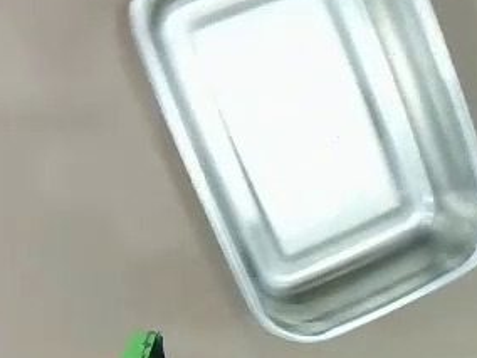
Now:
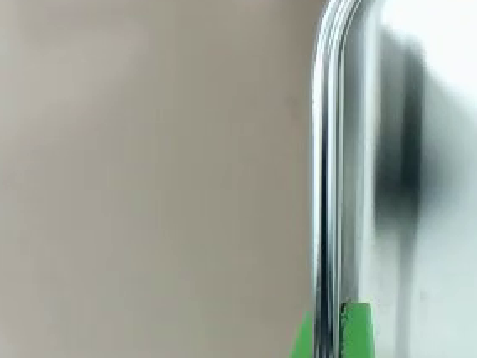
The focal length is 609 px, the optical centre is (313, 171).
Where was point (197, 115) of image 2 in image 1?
[75, 106]
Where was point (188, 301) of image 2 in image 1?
[90, 223]
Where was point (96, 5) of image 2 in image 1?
[15, 60]
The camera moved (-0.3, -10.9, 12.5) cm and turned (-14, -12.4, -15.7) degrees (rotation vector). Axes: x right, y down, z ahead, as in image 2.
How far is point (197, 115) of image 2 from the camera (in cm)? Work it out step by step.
Same point in image 1: (75, 106)
Lens distortion: too large to triangulate
Depth by eye ~ 15.9 cm
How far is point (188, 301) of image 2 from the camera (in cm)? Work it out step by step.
Same point in image 1: (90, 223)
Lens distortion: too large to triangulate
Depth by eye ~ 18.1 cm
